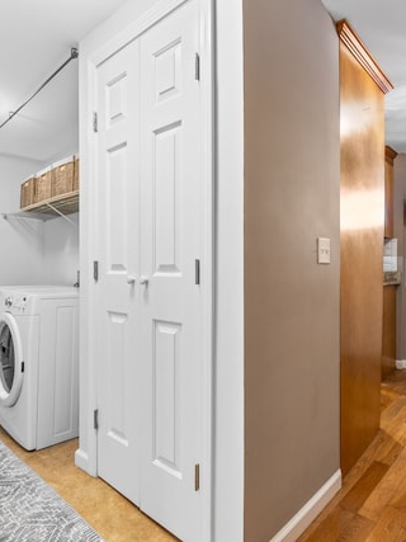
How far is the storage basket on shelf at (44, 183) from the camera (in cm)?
308.0
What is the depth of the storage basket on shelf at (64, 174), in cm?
273.8
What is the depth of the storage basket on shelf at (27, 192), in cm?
341.8
